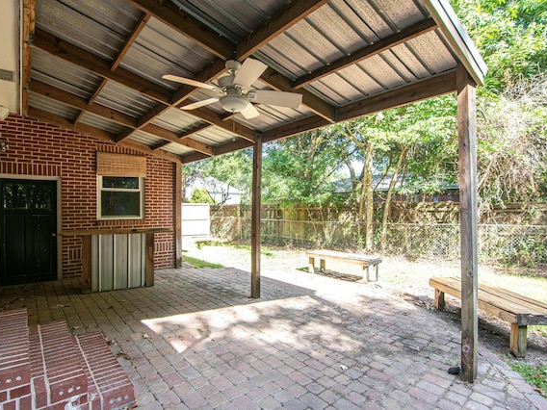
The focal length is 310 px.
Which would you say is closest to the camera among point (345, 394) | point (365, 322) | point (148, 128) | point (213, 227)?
point (345, 394)

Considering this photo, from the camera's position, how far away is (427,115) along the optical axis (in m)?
7.16

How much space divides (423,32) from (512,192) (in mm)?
6997

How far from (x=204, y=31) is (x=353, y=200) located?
26.0 feet

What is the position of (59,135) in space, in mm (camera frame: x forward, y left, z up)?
(5927, 4207, 1368)

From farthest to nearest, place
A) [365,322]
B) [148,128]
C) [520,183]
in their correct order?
1. [520,183]
2. [148,128]
3. [365,322]

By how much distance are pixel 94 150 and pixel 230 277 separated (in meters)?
3.89

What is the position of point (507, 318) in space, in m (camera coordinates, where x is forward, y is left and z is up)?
(3.16, -2.35, -1.14)

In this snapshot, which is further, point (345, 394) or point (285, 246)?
point (285, 246)

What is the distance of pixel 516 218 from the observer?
7212 mm

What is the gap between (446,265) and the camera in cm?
763

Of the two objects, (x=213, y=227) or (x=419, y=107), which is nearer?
(x=419, y=107)

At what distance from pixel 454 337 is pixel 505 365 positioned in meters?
0.65

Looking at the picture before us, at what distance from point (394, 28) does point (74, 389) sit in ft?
10.9

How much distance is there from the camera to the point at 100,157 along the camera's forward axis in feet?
20.8

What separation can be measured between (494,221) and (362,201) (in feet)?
10.6

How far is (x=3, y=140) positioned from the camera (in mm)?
5324

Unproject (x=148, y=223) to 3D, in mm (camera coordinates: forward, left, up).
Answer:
(7063, 2896, -436)

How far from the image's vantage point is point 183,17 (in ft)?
8.06

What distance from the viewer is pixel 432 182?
331 inches

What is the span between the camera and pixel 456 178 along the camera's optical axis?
826 centimetres

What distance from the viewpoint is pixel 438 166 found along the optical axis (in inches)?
325

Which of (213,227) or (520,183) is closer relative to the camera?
(520,183)
